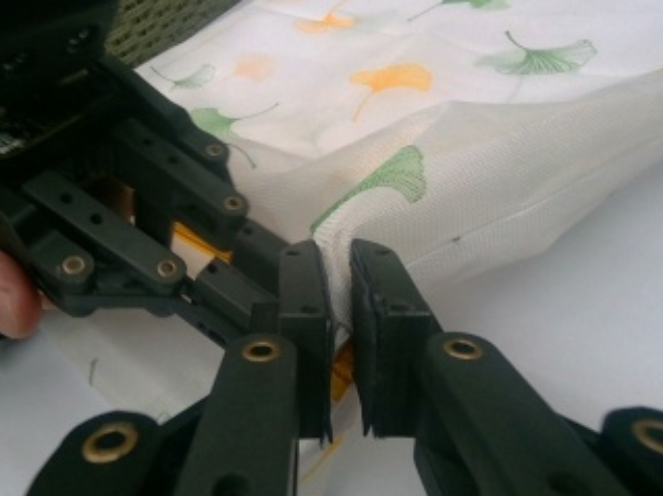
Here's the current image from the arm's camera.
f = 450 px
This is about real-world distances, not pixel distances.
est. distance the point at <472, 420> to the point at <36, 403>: 8.7 inches
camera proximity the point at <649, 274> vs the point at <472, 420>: The point at <472, 420>
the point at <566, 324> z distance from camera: 7.3 inches
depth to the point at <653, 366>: 6.7 inches
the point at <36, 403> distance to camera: 7.9 inches
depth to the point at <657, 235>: 7.9 inches
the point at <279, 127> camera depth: 11.7 inches
